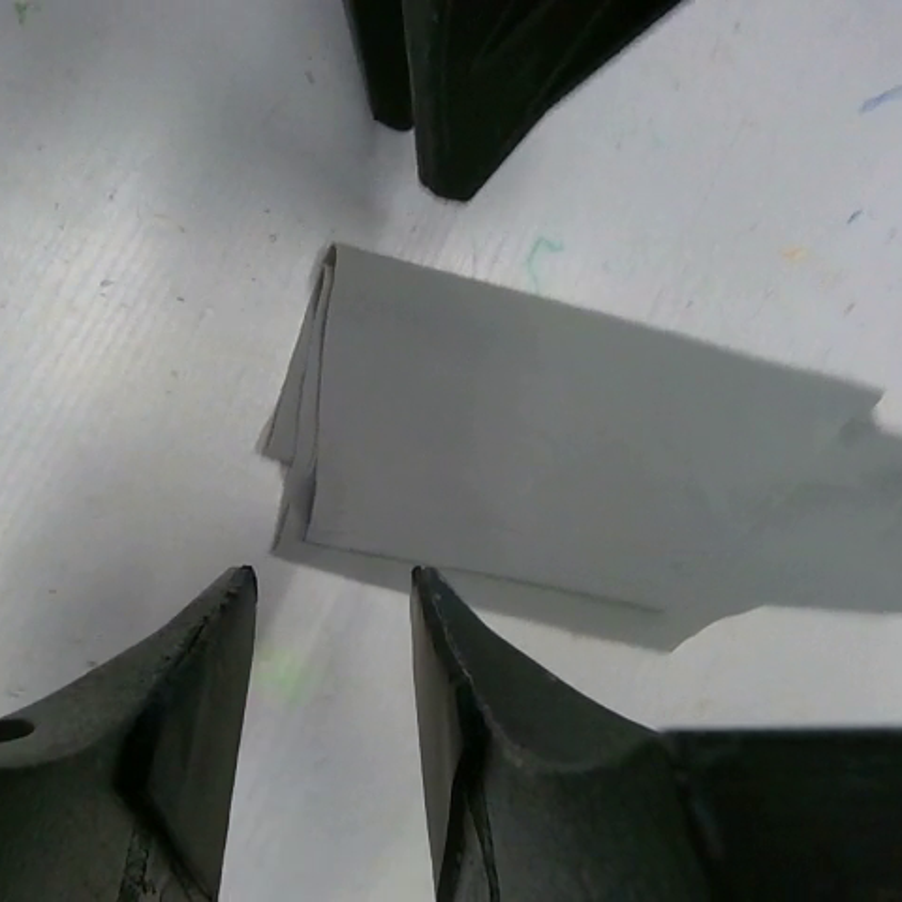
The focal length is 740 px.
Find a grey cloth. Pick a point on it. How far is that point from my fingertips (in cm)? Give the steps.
Where the fingertips would meet: at (336, 578), depth ~ 14.8 cm
Grey cloth: at (609, 478), depth ~ 22.5 cm
Ahead = object depth - fingertip depth = 22.5 - 14.8 = 7.7 cm
Right of the fingertips ~ 8.0 cm
Down from the fingertips ~ -1.8 cm
Straight-line distance = sqrt(ahead**2 + right**2 + down**2) = sqrt(7.7**2 + 8.0**2 + (-1.8)**2) = 11.2 cm
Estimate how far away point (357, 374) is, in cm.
19.8
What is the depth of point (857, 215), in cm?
25.2
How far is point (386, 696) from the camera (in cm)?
20.6
